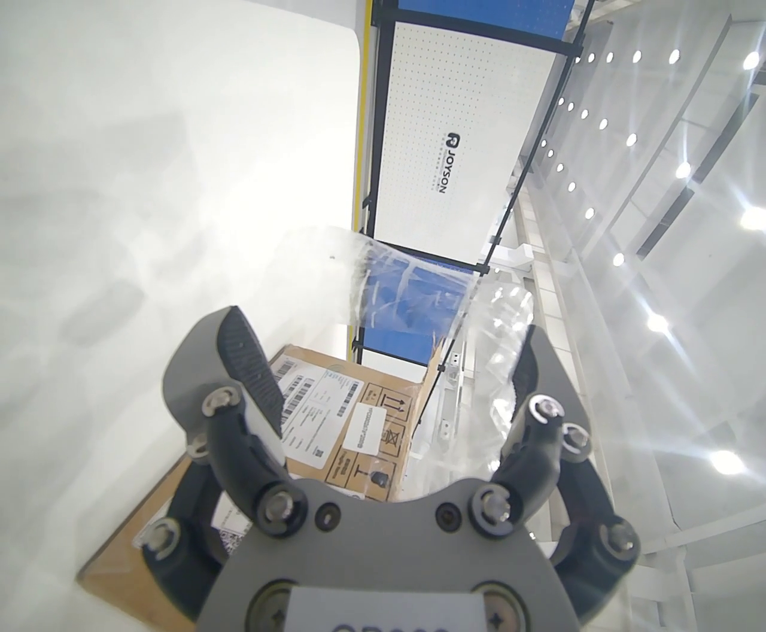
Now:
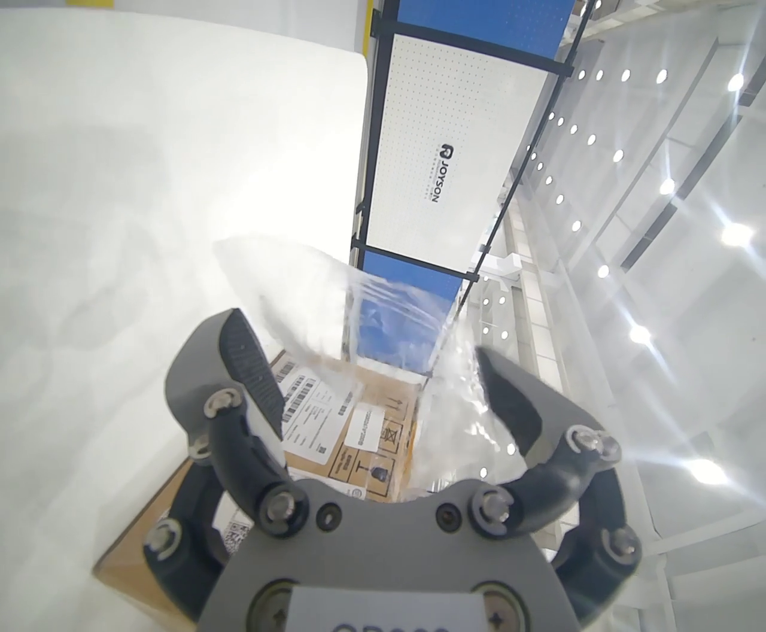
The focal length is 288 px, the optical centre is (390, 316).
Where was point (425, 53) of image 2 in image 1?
[428, 40]
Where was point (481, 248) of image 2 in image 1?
[491, 239]
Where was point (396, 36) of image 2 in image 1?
[397, 23]
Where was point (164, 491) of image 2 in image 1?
[152, 496]
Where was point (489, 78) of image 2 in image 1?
[494, 63]
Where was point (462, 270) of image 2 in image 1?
[472, 261]
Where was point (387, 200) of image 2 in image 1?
[393, 193]
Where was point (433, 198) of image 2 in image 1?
[440, 190]
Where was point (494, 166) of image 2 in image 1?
[503, 154]
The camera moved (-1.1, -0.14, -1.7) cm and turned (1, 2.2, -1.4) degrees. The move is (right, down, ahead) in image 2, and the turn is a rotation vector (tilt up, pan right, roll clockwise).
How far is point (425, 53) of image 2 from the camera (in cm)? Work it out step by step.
In image 1: (428, 40)
Lens distortion: too large to triangulate
Depth by eye ~ 163.8 cm
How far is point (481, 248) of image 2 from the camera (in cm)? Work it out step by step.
In image 1: (491, 239)
Lens distortion: small
Corrected for the turn = (491, 239) rotated by (-1, -2.2, 1.4) degrees = (480, 248)
Disparity in x = 480 - 481 = -1 px, too small to triangulate
Depth by eye ~ 234.5 cm
